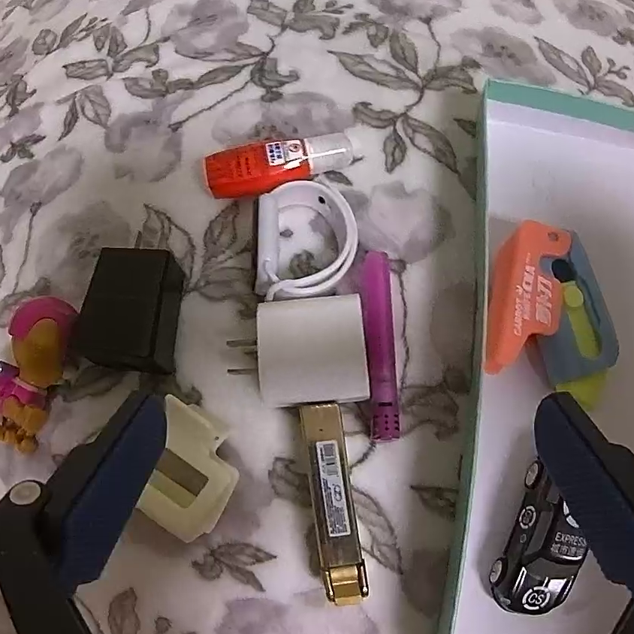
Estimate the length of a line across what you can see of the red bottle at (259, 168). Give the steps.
Physical size: about 7.5 cm
Edge pixels: (205, 177), (353, 153)
Size in the image = sqrt((353 - 205)^2 + (177 - 153)^2) = 150 px
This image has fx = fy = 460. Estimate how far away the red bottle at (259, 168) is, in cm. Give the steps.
Depth = focal length * physical size / size in the image = 460 * 7.5 / 150 = 23.0 cm
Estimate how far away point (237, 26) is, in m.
0.289
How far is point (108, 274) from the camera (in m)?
0.186
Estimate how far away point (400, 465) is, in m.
0.178
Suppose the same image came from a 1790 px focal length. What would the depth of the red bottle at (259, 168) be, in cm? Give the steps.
Depth = focal length * physical size / size in the image = 1790 * 7.5 / 150 = 89.5 cm
